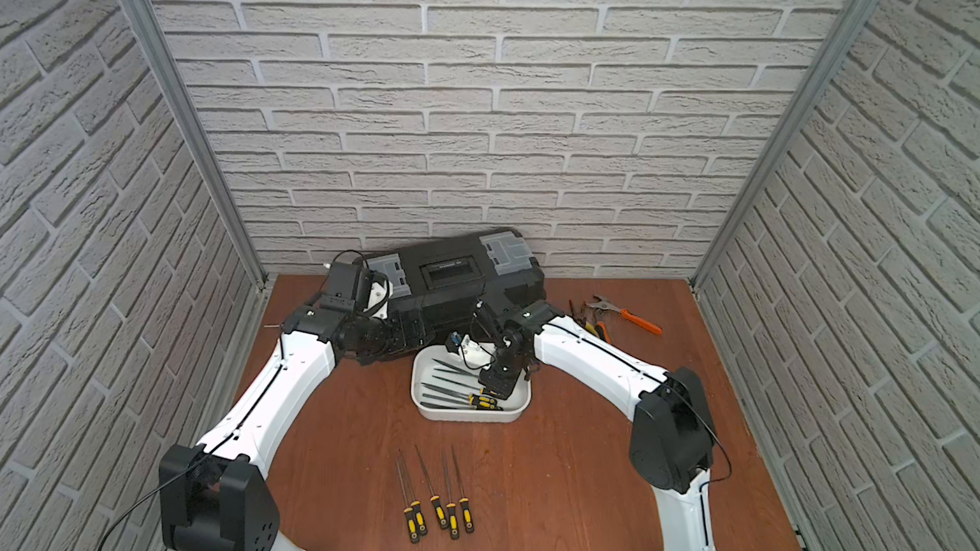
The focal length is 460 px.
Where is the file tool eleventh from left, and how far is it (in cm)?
(479, 404), 97.0 cm
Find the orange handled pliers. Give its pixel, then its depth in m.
(599, 305), 1.166 m
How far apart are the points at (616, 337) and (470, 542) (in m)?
0.59
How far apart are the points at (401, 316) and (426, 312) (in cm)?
19.9
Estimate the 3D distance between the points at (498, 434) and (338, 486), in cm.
33.2
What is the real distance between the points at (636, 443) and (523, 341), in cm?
20.8
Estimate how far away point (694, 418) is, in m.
0.55
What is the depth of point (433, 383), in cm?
101.8
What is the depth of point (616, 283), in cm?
125.2
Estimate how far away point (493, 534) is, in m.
0.83
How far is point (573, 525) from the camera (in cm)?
84.2
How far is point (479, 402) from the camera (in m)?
0.97
